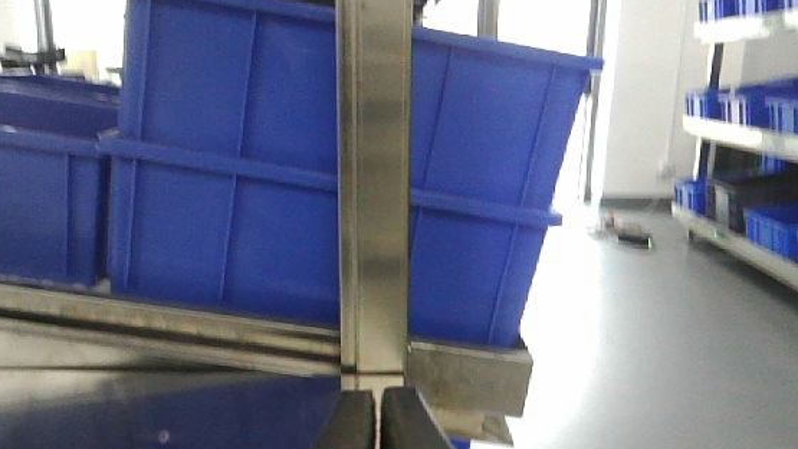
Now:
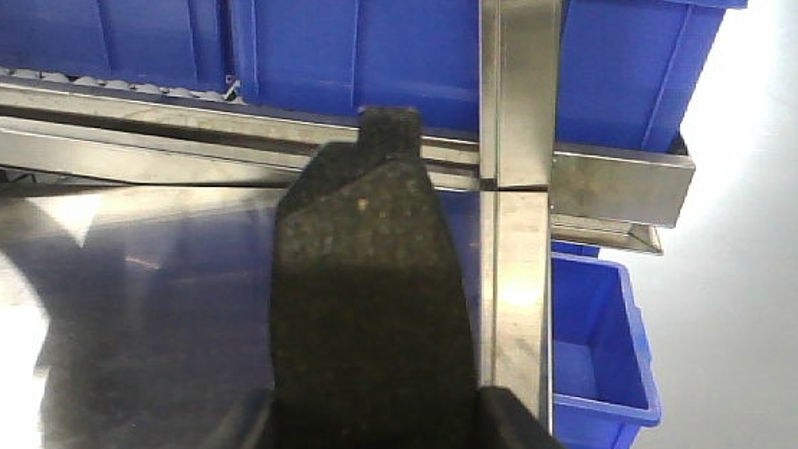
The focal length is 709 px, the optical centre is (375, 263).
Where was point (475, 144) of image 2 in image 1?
[336, 334]
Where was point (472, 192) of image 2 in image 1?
[333, 376]
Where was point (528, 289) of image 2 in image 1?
out of view
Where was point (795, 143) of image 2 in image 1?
[635, 384]
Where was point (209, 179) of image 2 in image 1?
[64, 362]
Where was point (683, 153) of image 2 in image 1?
[522, 347]
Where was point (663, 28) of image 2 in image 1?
[496, 241]
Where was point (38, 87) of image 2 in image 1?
out of view
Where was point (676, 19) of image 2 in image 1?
[506, 235]
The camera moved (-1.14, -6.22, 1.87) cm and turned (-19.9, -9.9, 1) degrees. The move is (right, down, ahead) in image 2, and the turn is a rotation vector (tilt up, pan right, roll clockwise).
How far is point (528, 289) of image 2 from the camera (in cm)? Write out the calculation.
In image 1: out of view, so can't triangulate
Estimated depth ~ 51.7 cm
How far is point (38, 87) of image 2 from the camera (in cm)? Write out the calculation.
In image 1: out of view, so can't triangulate
Estimated depth ~ 72.2 cm
